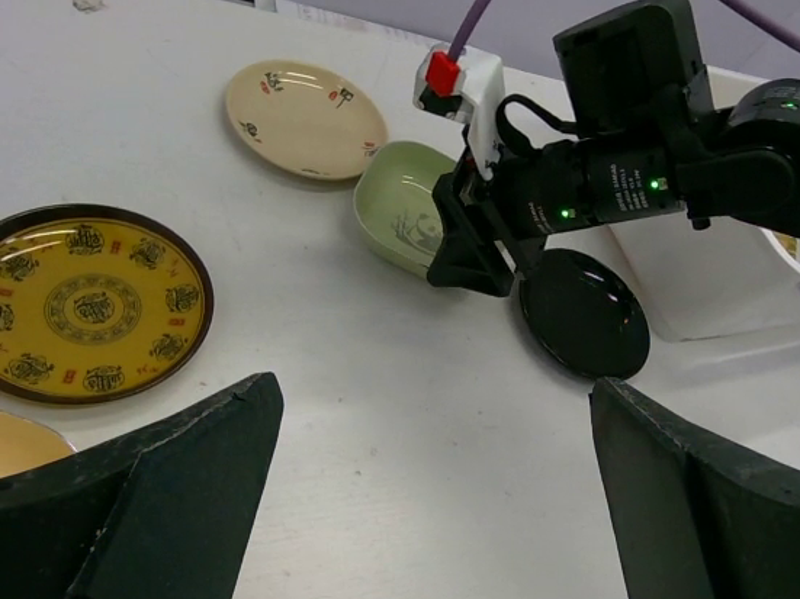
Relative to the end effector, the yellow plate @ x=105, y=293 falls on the left.
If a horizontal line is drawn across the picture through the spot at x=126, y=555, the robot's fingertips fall above it.
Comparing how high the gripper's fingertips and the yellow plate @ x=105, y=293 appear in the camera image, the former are lower.
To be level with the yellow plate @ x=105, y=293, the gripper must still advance 6.9 in.
